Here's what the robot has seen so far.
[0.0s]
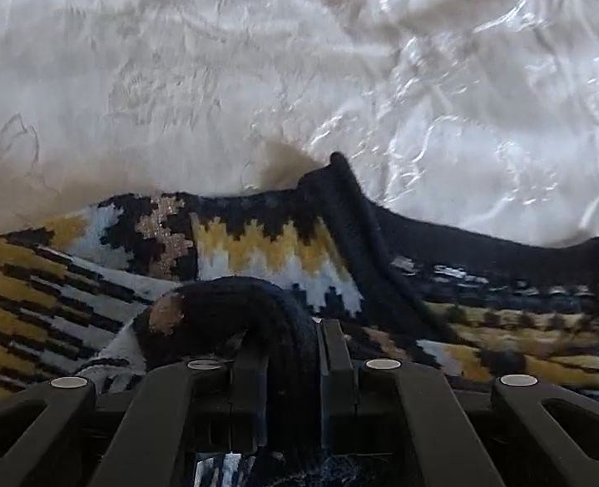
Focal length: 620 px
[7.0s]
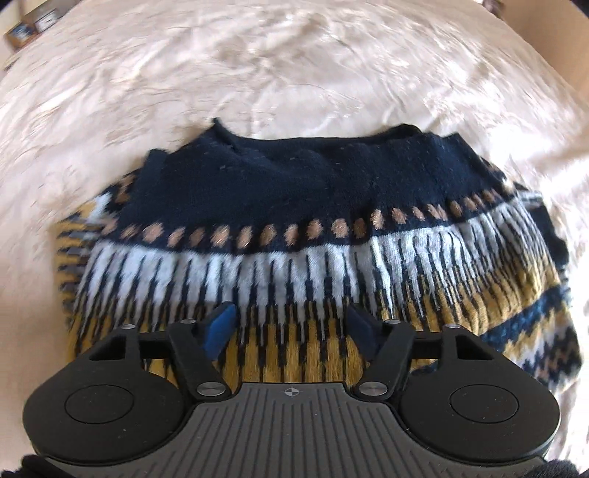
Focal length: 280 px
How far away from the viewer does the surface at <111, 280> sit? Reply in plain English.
Looking through the camera, the surface at <111, 280> is about 5.5 inches away.
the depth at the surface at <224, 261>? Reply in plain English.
The range from the camera to the surface at <224, 261> is 6.0 inches.
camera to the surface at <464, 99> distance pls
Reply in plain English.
Seen from the camera, the surface at <464, 99> lies at a depth of 9.8 inches.
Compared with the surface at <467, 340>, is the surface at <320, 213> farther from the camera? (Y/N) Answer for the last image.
Y
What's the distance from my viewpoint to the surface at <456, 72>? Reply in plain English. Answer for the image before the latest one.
The distance between the camera and the surface at <456, 72> comes out to 14.4 inches.
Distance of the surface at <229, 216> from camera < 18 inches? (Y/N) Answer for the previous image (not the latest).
Y
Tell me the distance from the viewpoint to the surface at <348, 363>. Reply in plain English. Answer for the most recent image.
Measured from the camera, the surface at <348, 363> is 5.3 inches away.
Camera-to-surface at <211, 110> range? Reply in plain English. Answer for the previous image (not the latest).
Along the camera's viewing axis, the surface at <211, 110> is 11.6 inches out.
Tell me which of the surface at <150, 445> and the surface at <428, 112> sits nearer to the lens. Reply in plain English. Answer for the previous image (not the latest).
Of the surface at <428, 112> and the surface at <150, 445>, the one nearer the lens is the surface at <150, 445>.
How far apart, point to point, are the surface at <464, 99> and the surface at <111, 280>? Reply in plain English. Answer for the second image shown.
The estimated distance from the surface at <111, 280> to the surface at <464, 99> is 15.5 inches.
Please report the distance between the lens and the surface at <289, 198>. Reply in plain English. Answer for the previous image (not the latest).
The surface at <289, 198> sits 10.7 inches from the camera.
